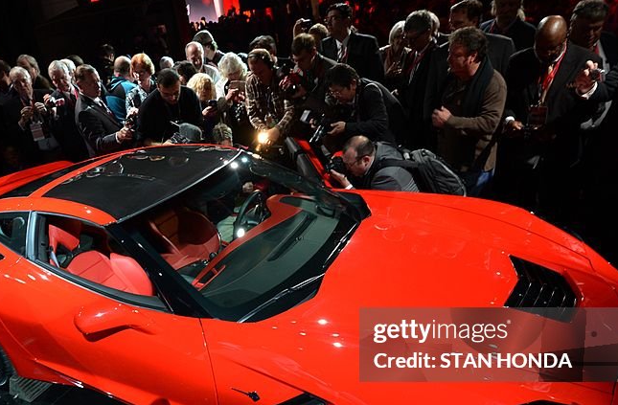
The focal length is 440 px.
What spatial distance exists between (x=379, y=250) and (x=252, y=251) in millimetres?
678

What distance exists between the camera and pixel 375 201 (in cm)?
285

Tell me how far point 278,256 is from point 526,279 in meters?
1.21

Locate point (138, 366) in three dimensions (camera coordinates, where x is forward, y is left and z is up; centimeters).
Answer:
(202, 84, -81)

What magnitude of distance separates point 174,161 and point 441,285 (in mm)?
1734

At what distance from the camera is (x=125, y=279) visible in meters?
2.28

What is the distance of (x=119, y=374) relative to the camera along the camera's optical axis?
6.93 feet

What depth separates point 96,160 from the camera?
10.3 ft

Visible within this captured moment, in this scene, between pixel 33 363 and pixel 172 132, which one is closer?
pixel 33 363

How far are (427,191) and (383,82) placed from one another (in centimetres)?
292

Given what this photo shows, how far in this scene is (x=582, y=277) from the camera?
2265mm

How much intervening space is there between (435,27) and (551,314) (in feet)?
11.3

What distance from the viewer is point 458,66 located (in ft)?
11.9

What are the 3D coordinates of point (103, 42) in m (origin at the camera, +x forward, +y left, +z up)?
(11.96, 5.73, 4.43)

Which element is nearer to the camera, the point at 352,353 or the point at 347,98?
the point at 352,353

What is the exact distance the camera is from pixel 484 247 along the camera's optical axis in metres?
2.36

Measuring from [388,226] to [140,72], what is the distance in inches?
174

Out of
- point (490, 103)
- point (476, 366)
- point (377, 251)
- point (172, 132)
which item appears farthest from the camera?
point (172, 132)

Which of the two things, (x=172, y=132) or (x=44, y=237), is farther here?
(x=172, y=132)

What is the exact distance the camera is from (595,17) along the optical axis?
4.08 meters

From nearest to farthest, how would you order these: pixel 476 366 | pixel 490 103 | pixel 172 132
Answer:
pixel 476 366 < pixel 490 103 < pixel 172 132

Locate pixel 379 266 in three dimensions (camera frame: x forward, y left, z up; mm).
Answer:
(2165, -339, -320)

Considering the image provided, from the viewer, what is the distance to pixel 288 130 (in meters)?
4.93
